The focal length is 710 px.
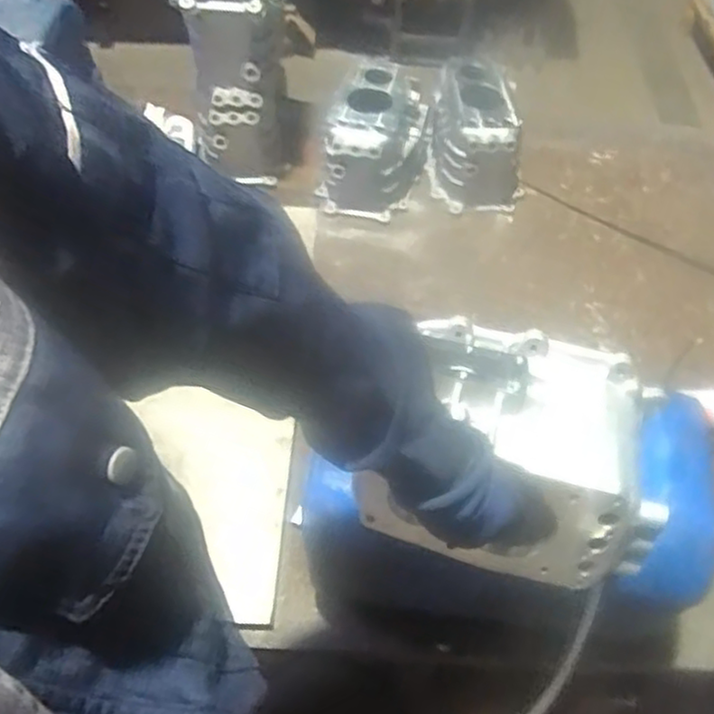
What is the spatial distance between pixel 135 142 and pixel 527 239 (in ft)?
3.868

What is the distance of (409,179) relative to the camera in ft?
4.684

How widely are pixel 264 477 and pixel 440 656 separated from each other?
354mm

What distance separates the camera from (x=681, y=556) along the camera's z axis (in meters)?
0.745

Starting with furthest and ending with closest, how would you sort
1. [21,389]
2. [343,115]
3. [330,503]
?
[343,115] → [330,503] → [21,389]

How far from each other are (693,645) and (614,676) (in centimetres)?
11.6

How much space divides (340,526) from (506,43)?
2.224 m

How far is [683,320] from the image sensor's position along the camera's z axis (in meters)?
1.268

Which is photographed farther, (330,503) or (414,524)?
(330,503)

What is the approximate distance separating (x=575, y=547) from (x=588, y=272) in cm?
86.7

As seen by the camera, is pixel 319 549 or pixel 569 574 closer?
pixel 569 574

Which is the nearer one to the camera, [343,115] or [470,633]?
[470,633]

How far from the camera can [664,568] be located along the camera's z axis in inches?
29.24

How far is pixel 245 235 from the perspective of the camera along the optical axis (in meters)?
0.374

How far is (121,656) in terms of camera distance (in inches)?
10.29

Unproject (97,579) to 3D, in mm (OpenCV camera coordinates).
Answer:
(-84, 75, 234)

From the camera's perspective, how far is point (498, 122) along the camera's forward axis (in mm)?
1325

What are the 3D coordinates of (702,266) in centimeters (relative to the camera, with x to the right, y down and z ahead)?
(69.9, -17.2, 139.8)

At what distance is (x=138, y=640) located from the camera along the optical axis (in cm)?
27.1

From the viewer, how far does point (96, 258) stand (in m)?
0.288

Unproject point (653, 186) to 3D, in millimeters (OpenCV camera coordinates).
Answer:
(653, -358, 1550)

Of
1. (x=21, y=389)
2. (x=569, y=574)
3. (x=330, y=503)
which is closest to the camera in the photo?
(x=21, y=389)

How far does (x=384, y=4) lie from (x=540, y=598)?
220.6 centimetres
